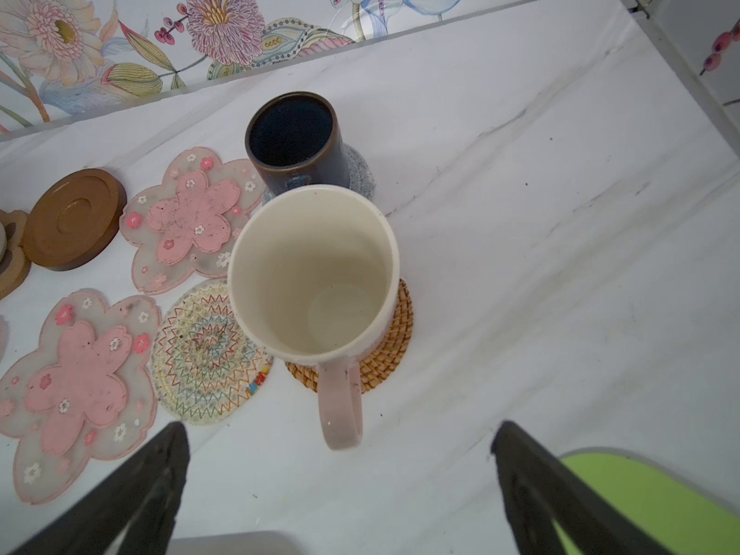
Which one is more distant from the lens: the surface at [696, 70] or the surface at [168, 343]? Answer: surface at [696, 70]
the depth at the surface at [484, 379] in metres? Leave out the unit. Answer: 0.222
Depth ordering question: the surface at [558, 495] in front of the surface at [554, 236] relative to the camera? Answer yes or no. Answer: Yes.
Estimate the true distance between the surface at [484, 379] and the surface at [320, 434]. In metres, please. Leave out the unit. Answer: 0.117
